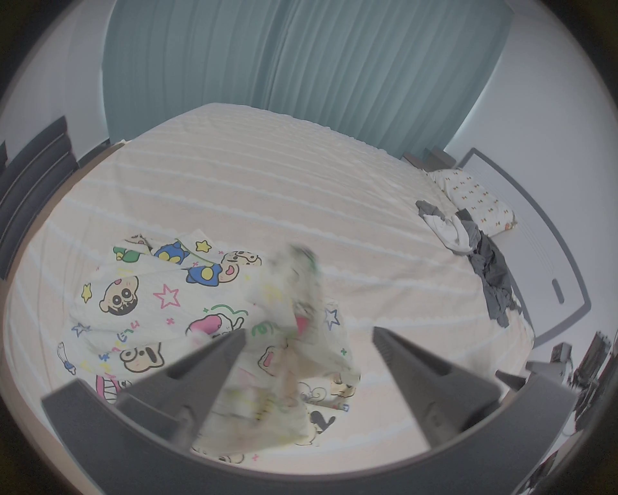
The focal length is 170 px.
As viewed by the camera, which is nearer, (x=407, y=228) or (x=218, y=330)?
(x=218, y=330)

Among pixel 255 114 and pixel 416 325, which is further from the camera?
pixel 255 114

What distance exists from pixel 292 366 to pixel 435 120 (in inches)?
78.90

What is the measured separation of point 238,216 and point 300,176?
8.65 inches

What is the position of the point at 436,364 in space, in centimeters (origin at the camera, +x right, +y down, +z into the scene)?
(5.4, 4.9, 4.9)

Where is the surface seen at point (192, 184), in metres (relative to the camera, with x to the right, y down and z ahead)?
(-0.233, -0.126, 0.284)

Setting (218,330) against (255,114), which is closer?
(218,330)

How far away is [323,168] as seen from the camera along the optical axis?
48.9 centimetres

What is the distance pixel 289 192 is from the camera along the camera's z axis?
35.6 centimetres

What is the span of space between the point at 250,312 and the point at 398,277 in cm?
27.3

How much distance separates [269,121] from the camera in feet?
2.261

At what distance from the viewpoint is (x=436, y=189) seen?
0.888 m

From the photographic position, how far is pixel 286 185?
370 mm

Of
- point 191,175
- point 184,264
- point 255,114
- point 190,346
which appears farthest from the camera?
point 255,114

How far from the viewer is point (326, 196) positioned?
0.393m

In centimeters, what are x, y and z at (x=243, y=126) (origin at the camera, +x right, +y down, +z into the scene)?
(-26.1, -48.8, 55.9)

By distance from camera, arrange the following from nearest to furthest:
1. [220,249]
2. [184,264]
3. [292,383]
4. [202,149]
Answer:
[292,383], [184,264], [220,249], [202,149]

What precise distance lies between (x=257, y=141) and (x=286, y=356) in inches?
23.50

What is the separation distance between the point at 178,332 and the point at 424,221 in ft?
2.152

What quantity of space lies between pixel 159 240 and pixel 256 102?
4.331 ft

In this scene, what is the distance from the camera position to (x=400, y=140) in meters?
1.252

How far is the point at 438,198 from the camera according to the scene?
0.775 meters

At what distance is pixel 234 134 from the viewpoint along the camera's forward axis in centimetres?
48.7
